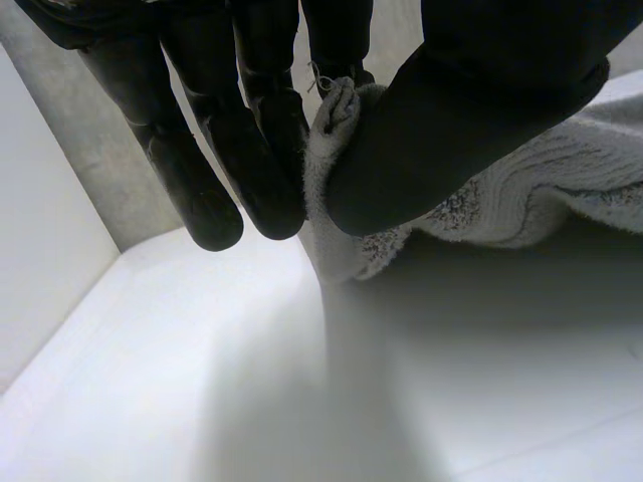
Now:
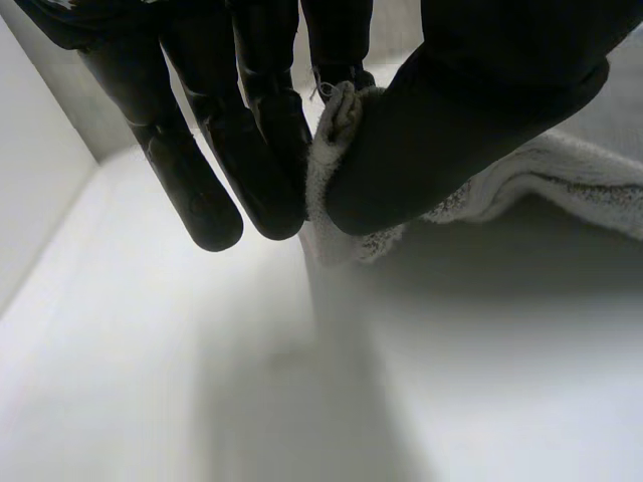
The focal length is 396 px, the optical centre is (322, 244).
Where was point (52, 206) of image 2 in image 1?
[57, 300]
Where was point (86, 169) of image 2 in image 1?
[108, 256]
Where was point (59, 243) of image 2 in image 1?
[55, 346]
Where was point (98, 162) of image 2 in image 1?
[121, 250]
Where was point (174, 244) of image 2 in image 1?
[186, 351]
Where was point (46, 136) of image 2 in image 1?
[65, 223]
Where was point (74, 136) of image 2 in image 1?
[97, 223]
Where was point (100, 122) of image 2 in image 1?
[126, 208]
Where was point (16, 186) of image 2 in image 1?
[16, 278]
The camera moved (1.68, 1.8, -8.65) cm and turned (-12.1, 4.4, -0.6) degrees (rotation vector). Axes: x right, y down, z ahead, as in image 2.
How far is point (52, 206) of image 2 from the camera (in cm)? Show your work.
Match in image 1: (57, 300)
Lens distortion: small
Corrected for the turn = (57, 300) rotated by (12.1, -4.4, 0.6) degrees = (12, 214)
Shift in x = 12 - 52 = -40 px
Pixels from centre = 12 - 322 = -310 px
Depth = (focal length · move right - pixels from centre · move ahead) / shift = (396 · 1.68 - (-310) · (-8.65)) / (-40) = (665.28 - 2681.5) / (-40) = -2016.22 / (-40) = 50.4 cm
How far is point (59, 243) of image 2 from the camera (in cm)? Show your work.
Match in image 1: (55, 346)
Lens distortion: small
Corrected for the turn = (55, 346) rotated by (12.1, -4.4, 0.6) degrees = (17, 260)
Shift in x = 17 - 59 = -42 px
Pixels from centre = 17 - 322 = -305 px
Depth = (focal length · move right - pixels from centre · move ahead) / shift = (396 · 1.68 - (-305) · (-8.65)) / (-42) = (665.28 - 2638.25) / (-42) = -1972.97 / (-42) = 47.0 cm
